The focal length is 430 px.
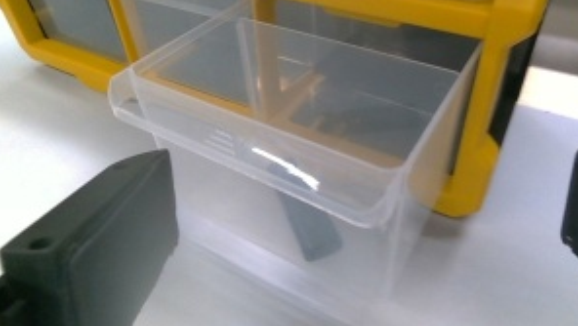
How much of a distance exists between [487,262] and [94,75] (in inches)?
12.00

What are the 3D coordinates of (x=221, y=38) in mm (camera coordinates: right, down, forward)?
(-32, -61, 207)

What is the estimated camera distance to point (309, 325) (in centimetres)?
19.4

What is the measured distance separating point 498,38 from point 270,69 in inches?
4.41

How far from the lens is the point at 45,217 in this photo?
7.1 cm

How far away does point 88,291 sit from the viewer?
0.220 feet

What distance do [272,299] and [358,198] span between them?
10.2cm

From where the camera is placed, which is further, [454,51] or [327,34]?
[327,34]

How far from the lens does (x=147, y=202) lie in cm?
8.3

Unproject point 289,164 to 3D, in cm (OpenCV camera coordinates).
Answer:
(0.1, 0.0, 13.4)

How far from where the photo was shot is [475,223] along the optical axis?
225 millimetres

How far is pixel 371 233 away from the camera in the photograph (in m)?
0.149

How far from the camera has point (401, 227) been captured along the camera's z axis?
0.489ft

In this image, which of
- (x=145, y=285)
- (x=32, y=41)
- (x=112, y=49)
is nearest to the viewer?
(x=145, y=285)

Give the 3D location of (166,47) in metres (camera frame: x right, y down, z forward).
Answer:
(-0.051, -0.049, 0.181)

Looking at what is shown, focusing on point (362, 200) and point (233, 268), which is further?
point (233, 268)

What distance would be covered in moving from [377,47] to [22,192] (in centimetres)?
22.9

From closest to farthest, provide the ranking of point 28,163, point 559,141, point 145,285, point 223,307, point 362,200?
point 145,285
point 362,200
point 223,307
point 559,141
point 28,163

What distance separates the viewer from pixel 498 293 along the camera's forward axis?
0.635 ft

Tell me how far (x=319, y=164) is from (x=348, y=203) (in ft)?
0.049

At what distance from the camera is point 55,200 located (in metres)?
0.267

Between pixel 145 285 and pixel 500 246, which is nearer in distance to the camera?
pixel 145 285

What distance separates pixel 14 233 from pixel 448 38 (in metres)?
0.250
